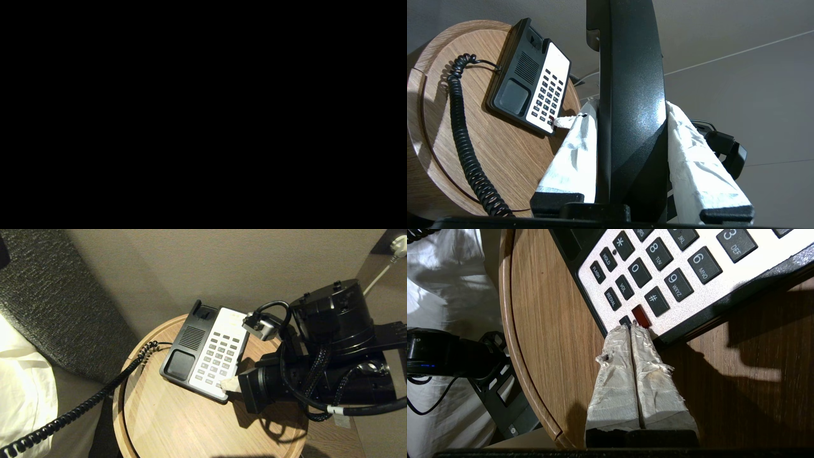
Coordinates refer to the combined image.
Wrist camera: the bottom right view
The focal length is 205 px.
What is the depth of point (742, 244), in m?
0.09
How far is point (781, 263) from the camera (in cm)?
7.8
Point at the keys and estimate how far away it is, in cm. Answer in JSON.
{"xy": [639, 273], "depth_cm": 11.8}
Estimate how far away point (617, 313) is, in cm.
13.8
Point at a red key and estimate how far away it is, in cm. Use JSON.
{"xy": [641, 316], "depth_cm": 12.5}
